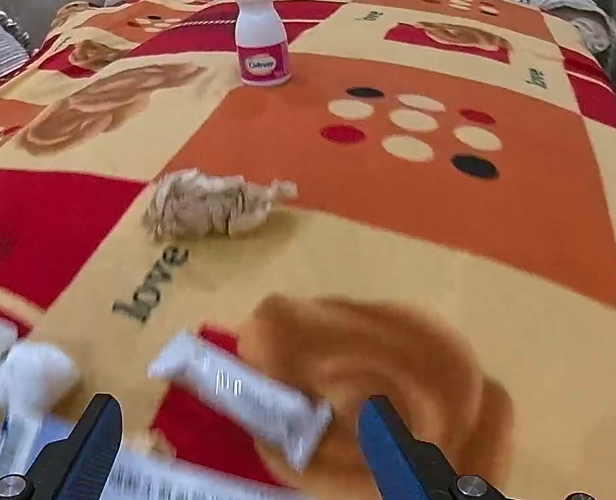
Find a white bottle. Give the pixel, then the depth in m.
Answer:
(261,33), 0.349 m

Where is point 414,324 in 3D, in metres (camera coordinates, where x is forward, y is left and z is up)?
(0.201, -0.054, -0.036)

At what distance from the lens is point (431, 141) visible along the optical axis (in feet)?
1.009

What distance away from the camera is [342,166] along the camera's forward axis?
0.939 ft

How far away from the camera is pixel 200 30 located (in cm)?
54.6

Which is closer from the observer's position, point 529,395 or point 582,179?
point 529,395

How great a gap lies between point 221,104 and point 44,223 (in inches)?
7.33

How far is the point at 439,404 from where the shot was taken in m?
0.172

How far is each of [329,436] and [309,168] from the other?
0.596 ft

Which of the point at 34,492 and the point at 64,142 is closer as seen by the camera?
the point at 34,492

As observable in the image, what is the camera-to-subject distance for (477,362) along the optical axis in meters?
0.185

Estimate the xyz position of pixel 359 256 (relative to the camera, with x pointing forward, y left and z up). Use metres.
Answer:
(0.231, -0.029, -0.003)

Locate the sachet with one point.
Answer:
[251, 397]

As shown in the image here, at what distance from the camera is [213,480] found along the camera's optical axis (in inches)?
4.94

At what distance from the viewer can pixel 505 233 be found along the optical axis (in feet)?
0.789

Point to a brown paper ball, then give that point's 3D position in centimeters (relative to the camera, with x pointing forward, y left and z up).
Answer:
(211,205), at (22.5, 5.3, 2.5)

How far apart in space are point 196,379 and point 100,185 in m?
0.198

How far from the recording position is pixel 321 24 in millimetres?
516

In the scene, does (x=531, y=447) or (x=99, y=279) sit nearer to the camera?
(x=531, y=447)

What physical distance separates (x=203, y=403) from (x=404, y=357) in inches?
3.76
